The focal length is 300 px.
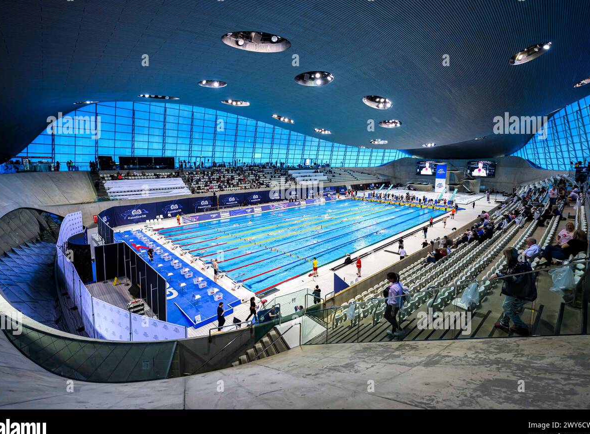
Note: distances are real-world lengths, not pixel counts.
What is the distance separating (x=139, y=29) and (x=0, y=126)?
18.4 m

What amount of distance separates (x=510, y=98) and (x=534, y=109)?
4680 millimetres

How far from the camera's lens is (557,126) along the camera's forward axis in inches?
1274

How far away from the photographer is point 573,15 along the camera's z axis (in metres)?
8.15

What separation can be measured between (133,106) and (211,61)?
25692 mm

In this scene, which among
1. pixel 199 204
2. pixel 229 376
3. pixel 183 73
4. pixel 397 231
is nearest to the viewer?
pixel 229 376

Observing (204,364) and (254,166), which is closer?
(204,364)

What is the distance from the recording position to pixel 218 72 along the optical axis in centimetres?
1559

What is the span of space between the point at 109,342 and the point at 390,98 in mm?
18201

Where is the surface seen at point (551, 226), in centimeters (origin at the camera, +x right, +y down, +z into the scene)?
(1068, 38, 1230)

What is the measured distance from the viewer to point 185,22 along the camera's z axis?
31.4 ft

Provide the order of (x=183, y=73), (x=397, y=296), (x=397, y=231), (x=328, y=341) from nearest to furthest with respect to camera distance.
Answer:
(x=397, y=296) < (x=328, y=341) < (x=183, y=73) < (x=397, y=231)

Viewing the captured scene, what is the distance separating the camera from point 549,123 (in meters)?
33.8

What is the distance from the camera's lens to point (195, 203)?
30547 millimetres

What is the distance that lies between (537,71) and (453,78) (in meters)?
3.24

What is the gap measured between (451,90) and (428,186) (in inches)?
1734

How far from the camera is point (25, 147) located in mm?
29205

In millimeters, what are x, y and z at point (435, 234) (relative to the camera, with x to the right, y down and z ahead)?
(11330, 1384, 23811)

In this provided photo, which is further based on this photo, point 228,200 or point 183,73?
point 228,200

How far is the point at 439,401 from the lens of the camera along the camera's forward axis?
2105 millimetres

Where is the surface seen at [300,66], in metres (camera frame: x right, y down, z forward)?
(0.26, -7.04, 13.77)

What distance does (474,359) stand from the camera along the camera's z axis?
10.7 ft

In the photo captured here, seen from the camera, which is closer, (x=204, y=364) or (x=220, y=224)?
(x=204, y=364)
